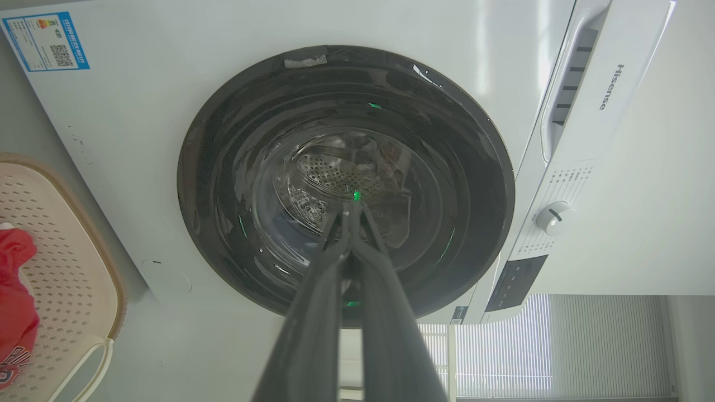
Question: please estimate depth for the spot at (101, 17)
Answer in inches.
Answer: 12.5 inches.

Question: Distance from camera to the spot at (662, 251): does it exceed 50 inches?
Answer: No.

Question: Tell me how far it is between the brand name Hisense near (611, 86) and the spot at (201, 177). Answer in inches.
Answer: 22.2 inches.

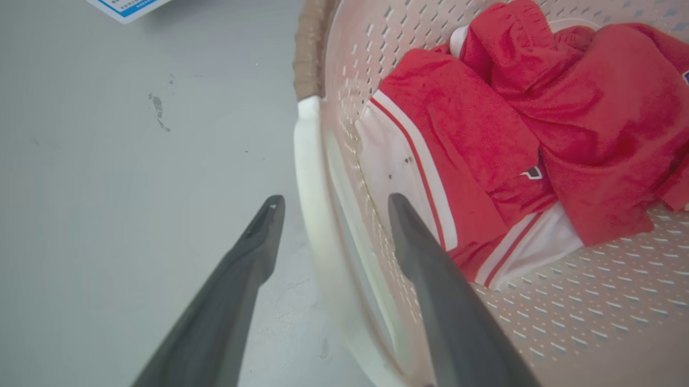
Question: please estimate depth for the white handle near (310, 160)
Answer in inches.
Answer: 4.0 inches.

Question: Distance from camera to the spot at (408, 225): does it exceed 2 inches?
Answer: Yes.

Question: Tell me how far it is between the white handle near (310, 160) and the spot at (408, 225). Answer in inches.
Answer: 1.7 inches.

